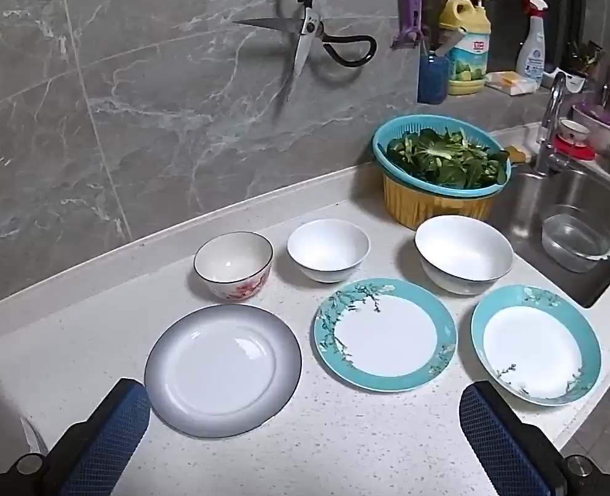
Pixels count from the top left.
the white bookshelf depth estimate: Not in the image.
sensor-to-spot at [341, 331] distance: 55.5 cm.
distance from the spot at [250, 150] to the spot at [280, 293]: 27.4 cm.
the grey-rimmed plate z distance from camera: 51.4 cm.
